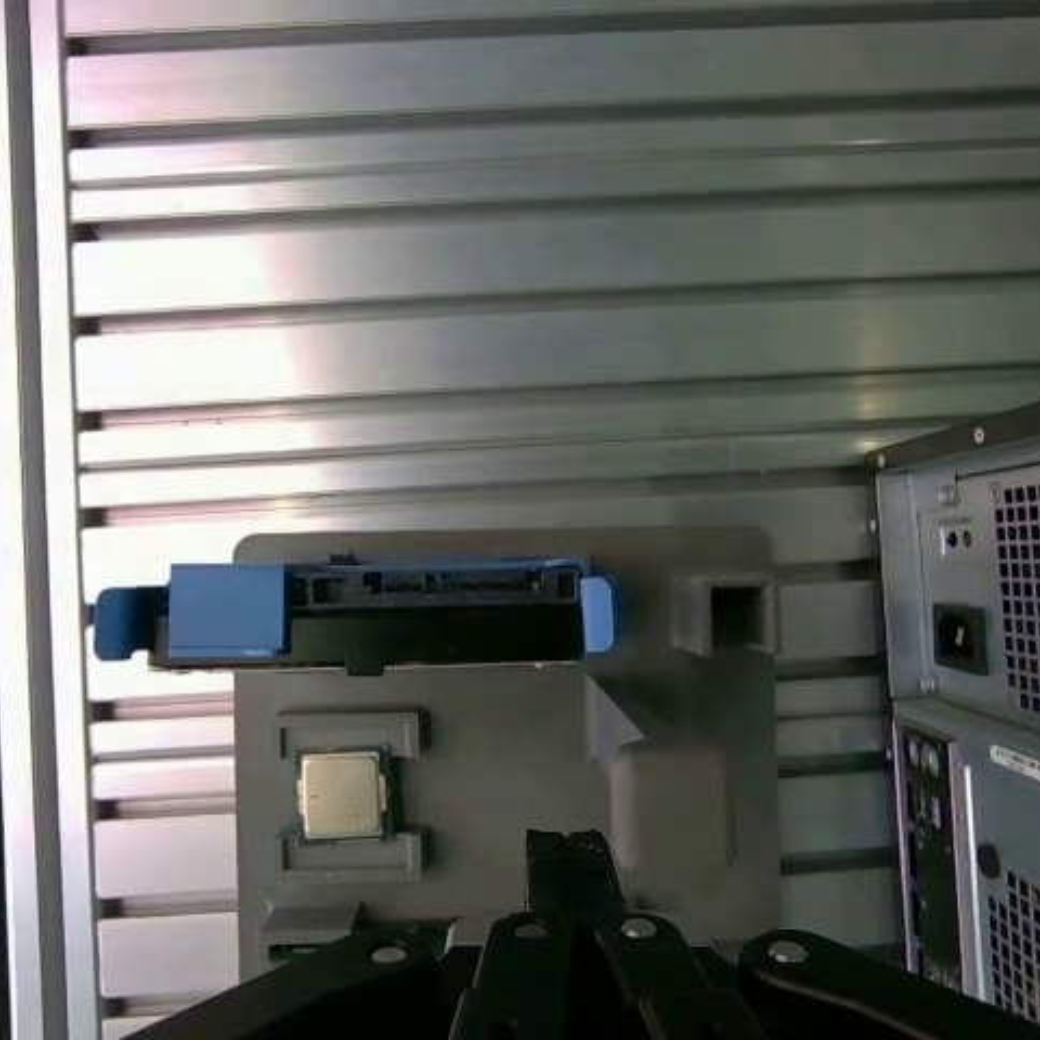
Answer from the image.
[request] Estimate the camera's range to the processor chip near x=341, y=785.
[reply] approx. 12.9 inches
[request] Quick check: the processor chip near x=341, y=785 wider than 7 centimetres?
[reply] no
